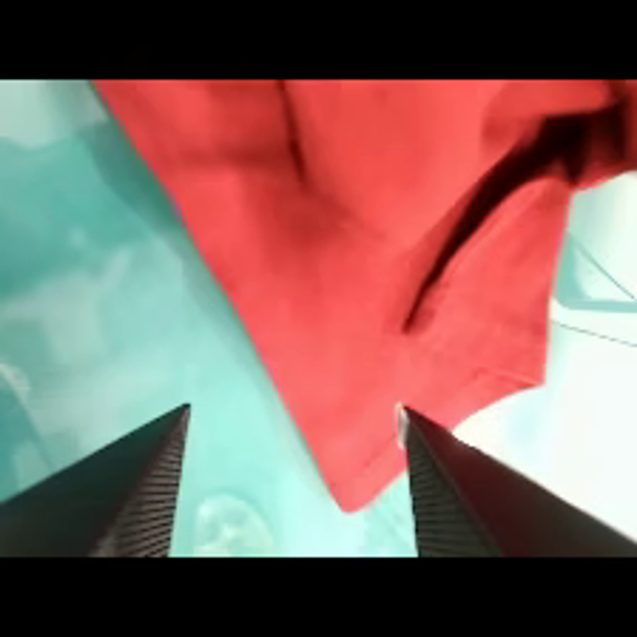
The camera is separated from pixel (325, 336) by 10.6 inches.
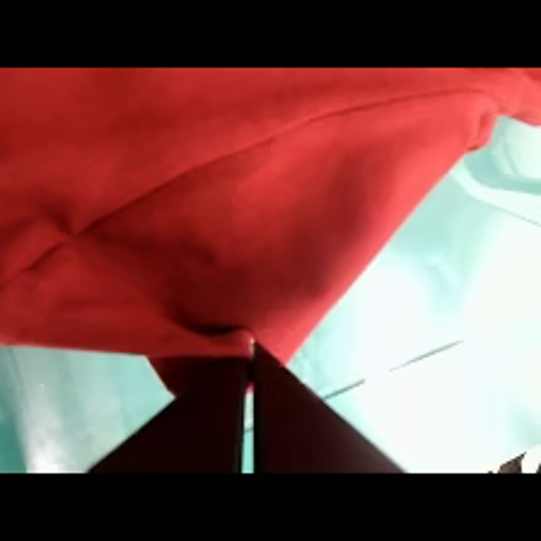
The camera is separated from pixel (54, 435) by 10.6 inches.
